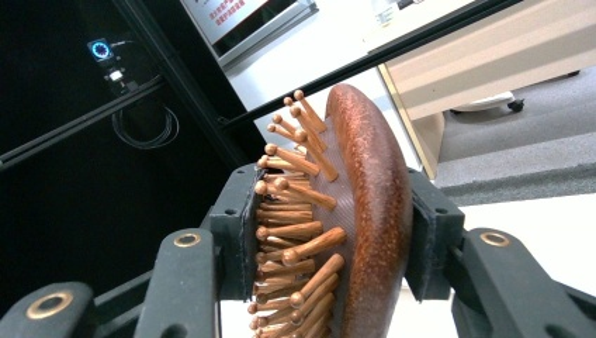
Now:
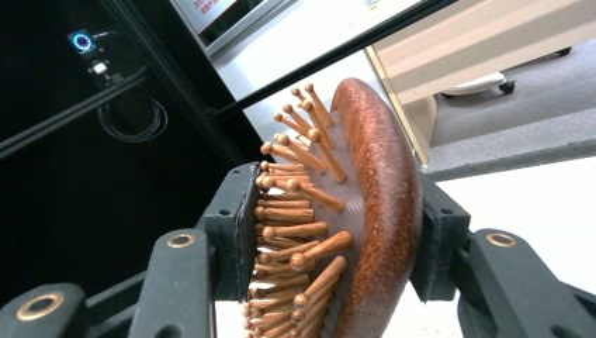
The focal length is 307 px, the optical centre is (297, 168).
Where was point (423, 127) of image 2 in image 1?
[431, 142]
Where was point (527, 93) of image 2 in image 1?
[536, 112]
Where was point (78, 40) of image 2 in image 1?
[96, 48]
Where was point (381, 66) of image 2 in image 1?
[392, 82]
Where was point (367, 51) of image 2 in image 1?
[379, 68]
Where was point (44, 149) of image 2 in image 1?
[59, 154]
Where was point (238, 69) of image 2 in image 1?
[250, 80]
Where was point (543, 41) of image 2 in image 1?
[554, 63]
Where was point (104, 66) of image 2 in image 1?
[120, 74]
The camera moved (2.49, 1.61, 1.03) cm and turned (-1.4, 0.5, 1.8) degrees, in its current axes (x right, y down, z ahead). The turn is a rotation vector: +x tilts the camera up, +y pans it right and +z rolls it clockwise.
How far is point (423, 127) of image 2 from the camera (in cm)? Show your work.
In image 1: (431, 142)
Lens distortion: small
Without the rotation = (431, 142) rotated by (1.4, -0.5, -1.8) degrees = (427, 130)
Shift in x = 427 - 423 = 4 px, too small to triangulate
Estimated depth ≈ 151.3 cm
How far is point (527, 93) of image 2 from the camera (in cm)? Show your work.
In image 1: (536, 112)
Lens distortion: small
Without the rotation = (536, 112) rotated by (1.4, -0.5, -1.8) degrees = (531, 97)
Shift in x = 531 - 527 = 4 px, too small to triangulate
Estimated depth ≈ 143.1 cm
